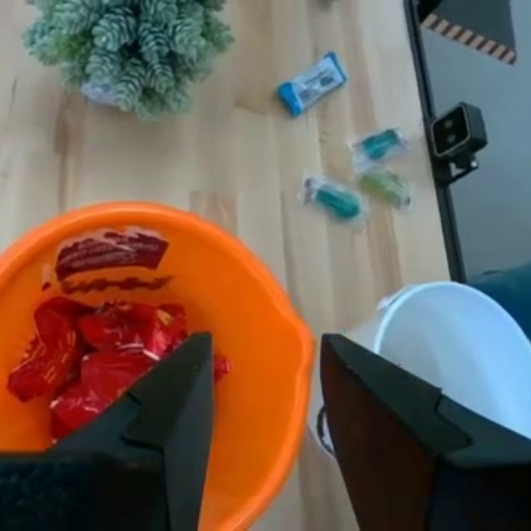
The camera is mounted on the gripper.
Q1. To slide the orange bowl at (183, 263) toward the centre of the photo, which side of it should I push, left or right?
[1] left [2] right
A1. [1] left

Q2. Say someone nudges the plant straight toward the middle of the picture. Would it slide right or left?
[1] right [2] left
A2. [1] right

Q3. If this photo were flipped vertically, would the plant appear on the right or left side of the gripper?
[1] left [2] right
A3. [1] left

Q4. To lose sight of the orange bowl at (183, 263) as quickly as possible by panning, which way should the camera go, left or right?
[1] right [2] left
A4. [1] right

